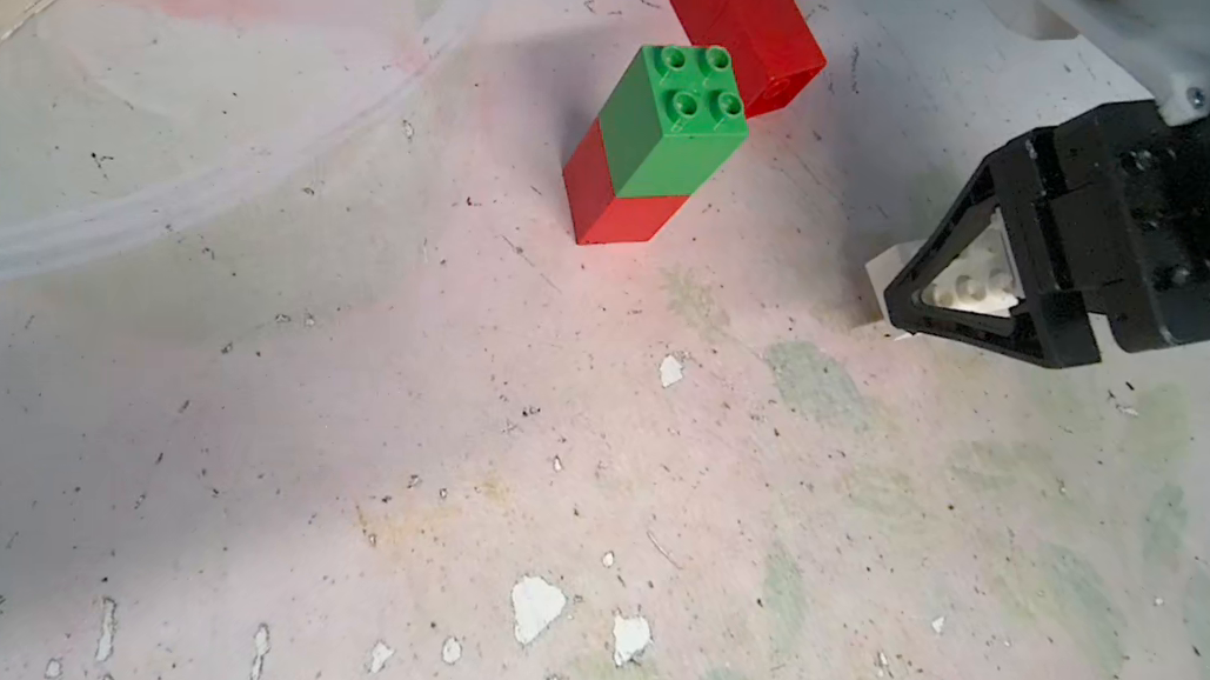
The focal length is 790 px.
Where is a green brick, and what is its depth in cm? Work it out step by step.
Pixel: (674, 125)
Endpoints: (656, 45), (688, 194)
Span in pixels = sqrt((688 - 656)^2 + (194 - 45)^2) = 152 px
Actual span ≈ 5.1 cm
Depth = focal length * actual span / span in pixels = 790 * 5.1 / 152 = 26.5 cm
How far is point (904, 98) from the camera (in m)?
0.386
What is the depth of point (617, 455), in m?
0.292
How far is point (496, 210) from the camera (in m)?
0.312
